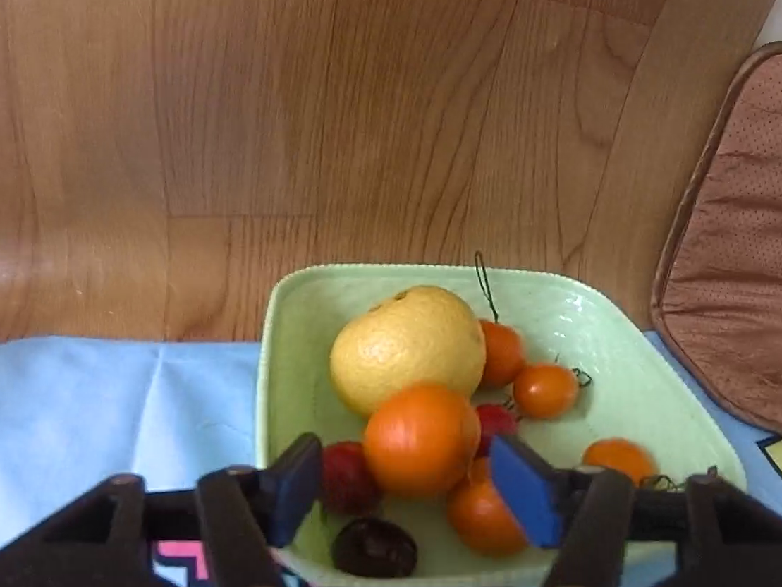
Pulling the light blue cartoon-print cloth @ [49, 401] toward the side edge of the photo it's closest to: left or right?
Answer: left
Which side of centre would the light blue cartoon-print cloth @ [49, 401] appear on in a copy of this photo wrongly mirrored left-to-right twice, left or right?
Answer: left
